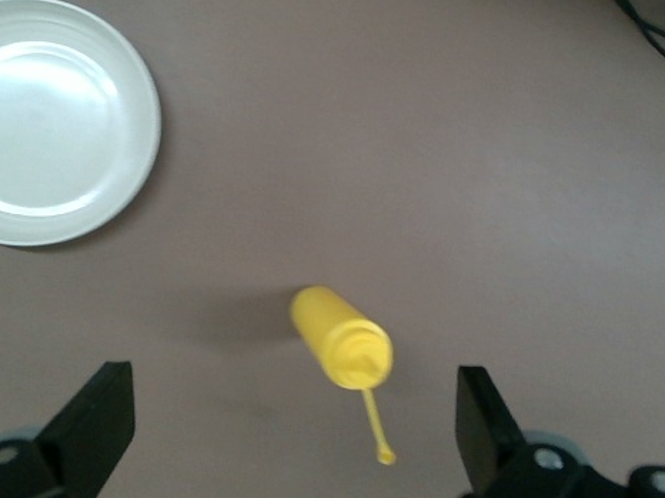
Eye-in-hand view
[request] Relative to the hand, does the yellow squeeze bottle fall on the left or right?
[reply] right
[request] Is the plate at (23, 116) less than 20 cm from where the fingers end?
[reply] nope
